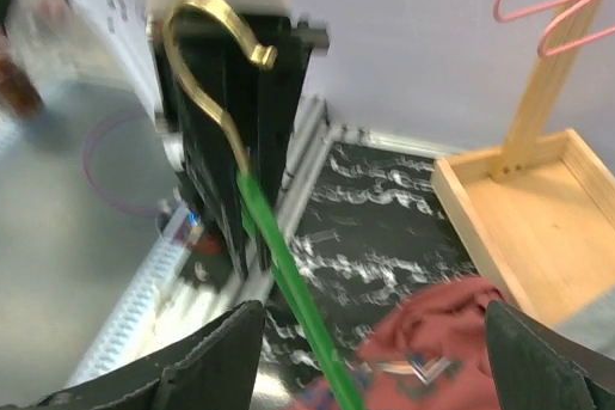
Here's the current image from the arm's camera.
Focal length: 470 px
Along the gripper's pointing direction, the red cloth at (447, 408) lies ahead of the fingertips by 9.6 centimeters.
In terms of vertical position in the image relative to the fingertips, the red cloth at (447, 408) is further down.
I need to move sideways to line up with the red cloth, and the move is 7.0 centimeters to the right.
